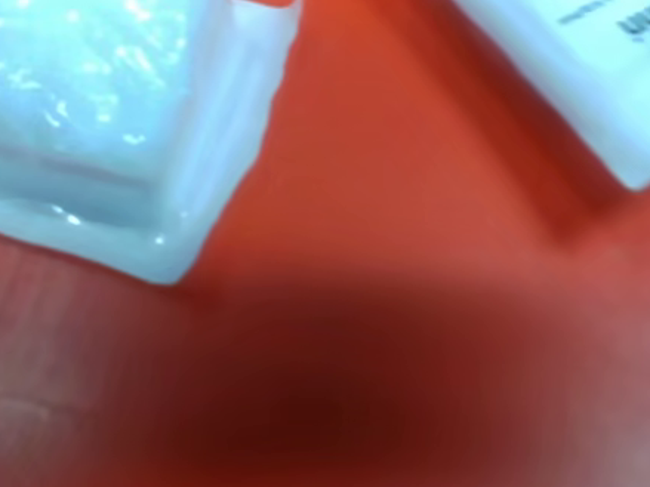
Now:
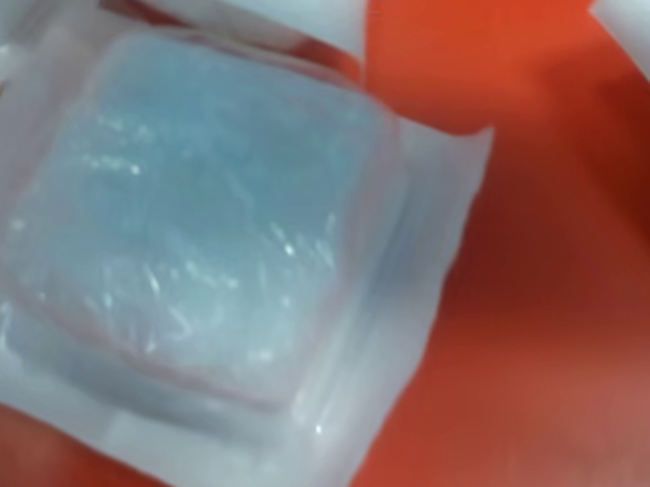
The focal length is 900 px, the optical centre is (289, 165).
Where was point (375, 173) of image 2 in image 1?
[212, 22]
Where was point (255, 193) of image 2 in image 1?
[123, 35]
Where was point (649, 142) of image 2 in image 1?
[418, 3]
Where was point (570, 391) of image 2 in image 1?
[366, 171]
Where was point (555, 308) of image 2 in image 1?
[354, 118]
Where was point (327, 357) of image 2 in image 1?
[188, 153]
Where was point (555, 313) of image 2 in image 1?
[355, 121]
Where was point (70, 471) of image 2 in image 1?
[4, 260]
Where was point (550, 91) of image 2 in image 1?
out of view
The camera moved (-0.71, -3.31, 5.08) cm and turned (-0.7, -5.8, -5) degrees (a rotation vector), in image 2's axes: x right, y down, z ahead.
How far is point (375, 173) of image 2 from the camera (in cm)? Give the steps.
Match in image 1: (212, 22)
Lens distortion: small
Without the rotation = (212, 22) rotated by (0.7, 5.8, 5) degrees = (316, 9)
Disparity in y = 9 − 173 = -164 px
Pixels from centre = 9 − 165 = -156 px
Depth = (focal length × move down − pixels from centre × move ahead) ÷ disparity = (900 × (-3.31) − (-156) × 5.08) ÷ (-164) = (-2979 − (-792.48)) ÷ (-164) = -2186.52 ÷ (-164) = 13.3 cm
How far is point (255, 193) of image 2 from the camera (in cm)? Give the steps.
Match in image 1: (123, 35)
Lens distortion: small
Without the rotation = (123, 35) rotated by (0.7, 5.8, 5) degrees = (228, 16)
Disparity in y = 16 − 193 = -177 px
Pixels from centre = 16 − 165 = -149 px
Depth = (focal length × move down − pixels from centre × move ahead) ÷ disparity = (900 × (-3.31) − (-149) × 5.08) ÷ (-177) = (-2979 − (-756.92)) ÷ (-177) = -2222.08 ÷ (-177) = 12.6 cm
